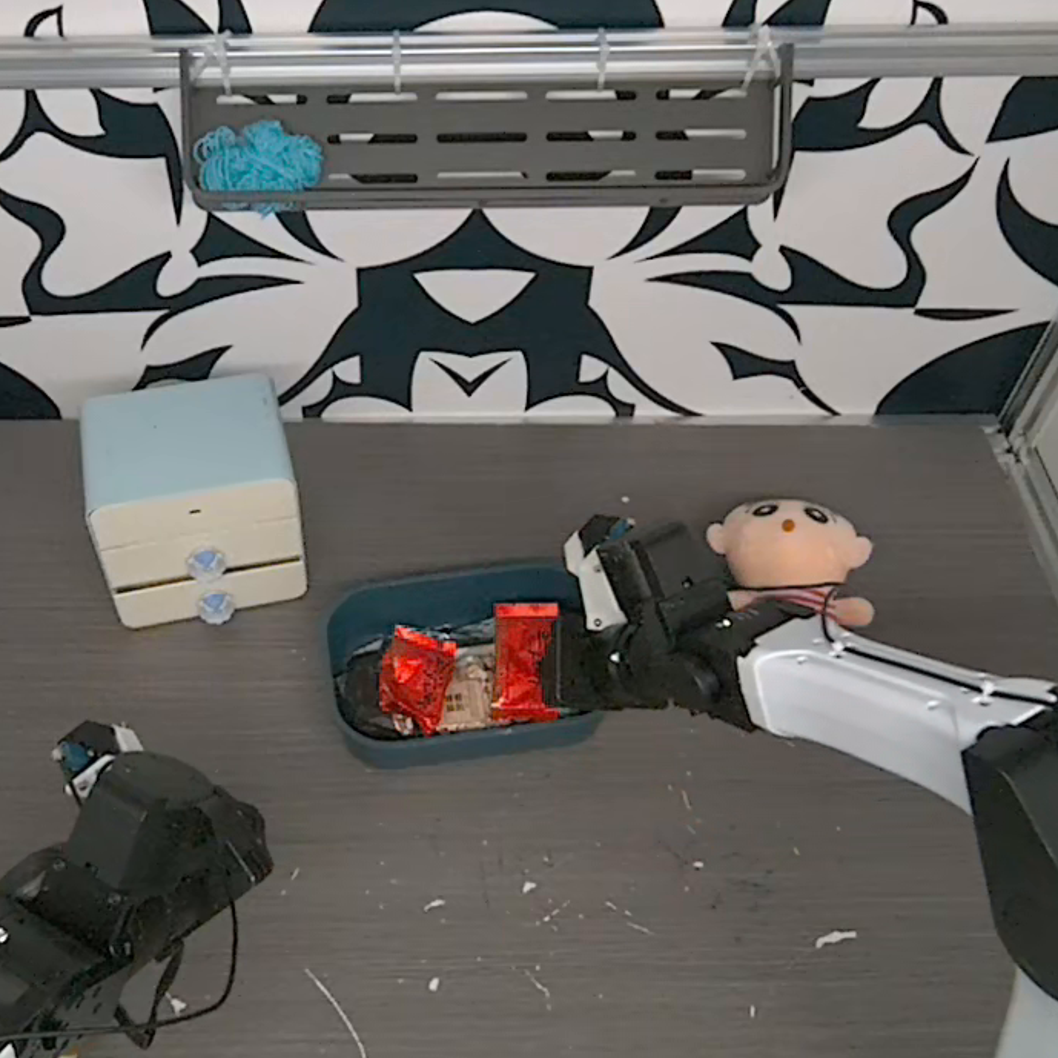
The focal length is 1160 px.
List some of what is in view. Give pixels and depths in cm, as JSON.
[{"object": "blue crumpled item on shelf", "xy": [264, 160], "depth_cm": 92.0}, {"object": "small blue cream drawer cabinet", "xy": [189, 496], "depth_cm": 96.7}]
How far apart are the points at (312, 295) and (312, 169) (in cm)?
22.0
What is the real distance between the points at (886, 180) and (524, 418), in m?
0.42
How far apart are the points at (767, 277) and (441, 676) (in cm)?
52.3
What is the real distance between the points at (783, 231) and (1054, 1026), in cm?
75.0
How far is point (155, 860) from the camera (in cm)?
61.9
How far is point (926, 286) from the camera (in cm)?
113.8
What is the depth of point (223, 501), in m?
0.97
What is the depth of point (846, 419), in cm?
127.2
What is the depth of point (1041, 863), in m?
0.50
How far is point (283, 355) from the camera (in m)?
1.20
